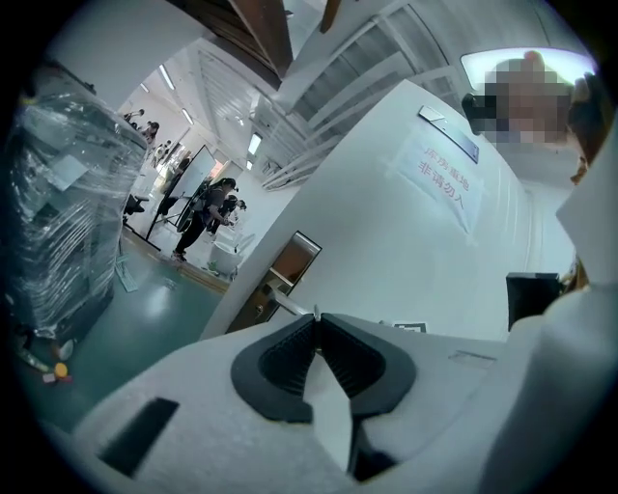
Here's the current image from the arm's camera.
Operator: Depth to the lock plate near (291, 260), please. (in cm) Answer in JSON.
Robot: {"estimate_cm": 32.1}
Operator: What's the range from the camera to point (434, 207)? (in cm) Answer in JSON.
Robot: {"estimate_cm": 30.9}
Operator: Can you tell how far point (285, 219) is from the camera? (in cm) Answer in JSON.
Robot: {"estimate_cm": 33.6}
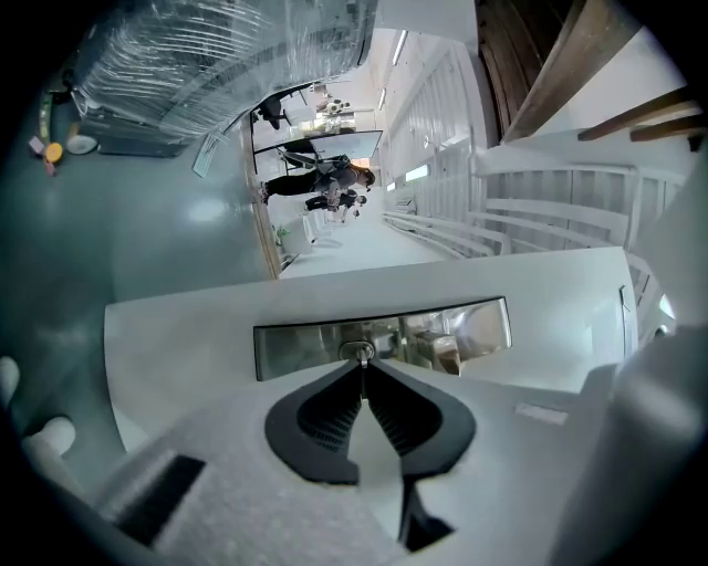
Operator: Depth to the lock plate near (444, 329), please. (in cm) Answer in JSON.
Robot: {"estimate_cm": 16.8}
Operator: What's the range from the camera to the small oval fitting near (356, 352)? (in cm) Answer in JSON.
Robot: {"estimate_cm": 16.2}
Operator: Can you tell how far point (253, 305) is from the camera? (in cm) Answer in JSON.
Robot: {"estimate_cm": 18.0}
